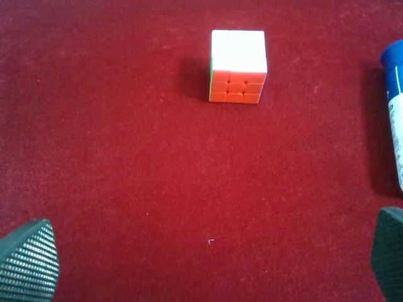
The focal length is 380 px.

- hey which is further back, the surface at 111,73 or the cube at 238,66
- the surface at 111,73
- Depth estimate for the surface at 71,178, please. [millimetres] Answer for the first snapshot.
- 384 mm
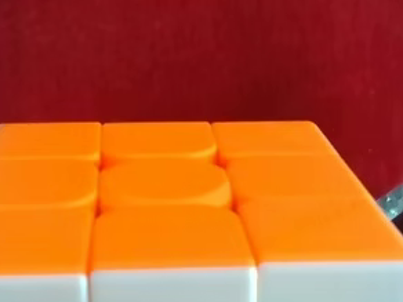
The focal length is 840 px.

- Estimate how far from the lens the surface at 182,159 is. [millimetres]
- 119 mm
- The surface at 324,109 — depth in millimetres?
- 586 mm
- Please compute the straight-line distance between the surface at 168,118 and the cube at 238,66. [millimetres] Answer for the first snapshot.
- 96 mm
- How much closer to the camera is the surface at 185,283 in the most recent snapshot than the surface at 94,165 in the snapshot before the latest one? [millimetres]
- 304 mm
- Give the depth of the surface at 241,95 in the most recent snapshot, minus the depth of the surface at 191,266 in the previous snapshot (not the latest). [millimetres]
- 176 mm
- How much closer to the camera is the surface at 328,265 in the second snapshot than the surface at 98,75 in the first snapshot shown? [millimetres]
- 358 mm
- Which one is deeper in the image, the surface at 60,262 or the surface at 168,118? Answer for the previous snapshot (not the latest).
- the surface at 168,118
